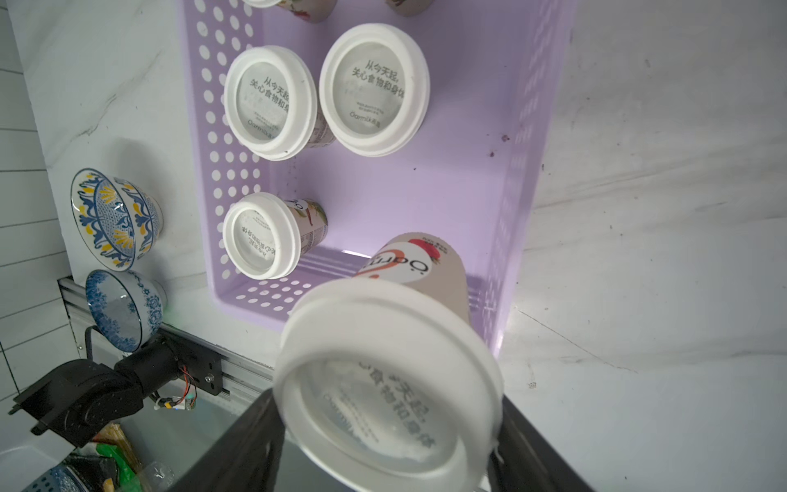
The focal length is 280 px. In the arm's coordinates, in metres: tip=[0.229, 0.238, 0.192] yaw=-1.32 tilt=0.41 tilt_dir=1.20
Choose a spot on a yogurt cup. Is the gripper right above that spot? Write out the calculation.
Yogurt cup: pixel (274, 229)
Where the gripper would land: (448, 260)
Error right in the image ≈ -0.124 m
Error up in the image ≈ 0.034 m
Image right, in the arm's axes = (cos(yaw), sin(yaw)) = (cos(-1.32), sin(-1.32)) = (0.248, -0.969)
Image up, in the arm's axes = (-sin(yaw), cos(yaw)) = (0.969, 0.248)
Move = error right × image right + error up × image up = -0.124 × (0.248, -0.969) + 0.034 × (0.969, 0.248) = (0.002, 0.129) m
Goal = tip + move = (0.229, 0.238) + (0.002, 0.129) = (0.231, 0.367) m
Length of the move = √(0.002² + 0.129²) = 0.129 m
Lined up (within 0.02 m)? 0.129 ≥ 0.02, so no
